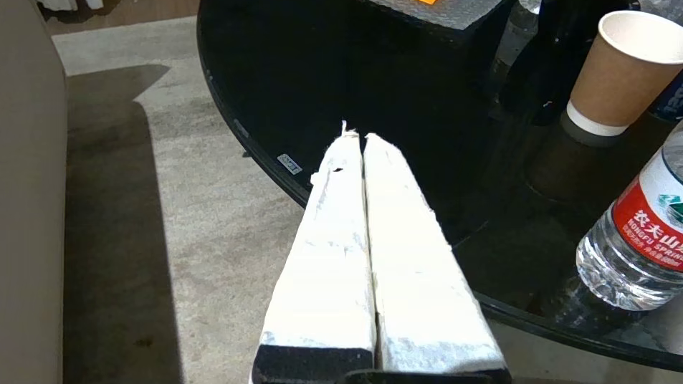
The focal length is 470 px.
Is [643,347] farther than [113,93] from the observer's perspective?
No

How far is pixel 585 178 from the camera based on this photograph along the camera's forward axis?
16.36 inches

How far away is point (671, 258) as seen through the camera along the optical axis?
279 mm

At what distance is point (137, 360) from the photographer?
702 millimetres

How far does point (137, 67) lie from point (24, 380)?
89.9 cm

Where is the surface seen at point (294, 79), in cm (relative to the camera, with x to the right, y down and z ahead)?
(-4.9, -11.7, 47.3)

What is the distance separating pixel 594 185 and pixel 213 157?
2.465ft

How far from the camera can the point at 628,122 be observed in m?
0.439

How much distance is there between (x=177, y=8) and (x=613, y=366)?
137.2 centimetres

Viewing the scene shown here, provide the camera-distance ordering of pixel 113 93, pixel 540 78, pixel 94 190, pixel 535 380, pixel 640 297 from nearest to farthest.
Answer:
pixel 640 297, pixel 540 78, pixel 535 380, pixel 94 190, pixel 113 93

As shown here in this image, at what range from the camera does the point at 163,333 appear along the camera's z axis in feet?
2.397

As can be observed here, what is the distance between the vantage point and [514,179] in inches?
16.09

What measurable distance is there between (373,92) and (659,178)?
267 millimetres

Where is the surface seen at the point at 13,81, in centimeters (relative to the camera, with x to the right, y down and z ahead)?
(-41.1, -13.9, 55.0)

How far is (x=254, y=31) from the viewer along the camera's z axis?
1.721 ft

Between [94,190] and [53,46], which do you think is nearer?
[53,46]

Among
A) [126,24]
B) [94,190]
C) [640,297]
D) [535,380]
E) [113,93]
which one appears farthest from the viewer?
[126,24]

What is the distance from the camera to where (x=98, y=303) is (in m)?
0.751

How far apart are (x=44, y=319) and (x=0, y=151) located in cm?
19.3

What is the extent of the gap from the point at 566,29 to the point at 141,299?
0.729 meters

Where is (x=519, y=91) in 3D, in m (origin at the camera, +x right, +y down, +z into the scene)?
(0.184, -0.105, 0.487)

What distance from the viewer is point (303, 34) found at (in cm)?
52.8

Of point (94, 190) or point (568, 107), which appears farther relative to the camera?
point (94, 190)
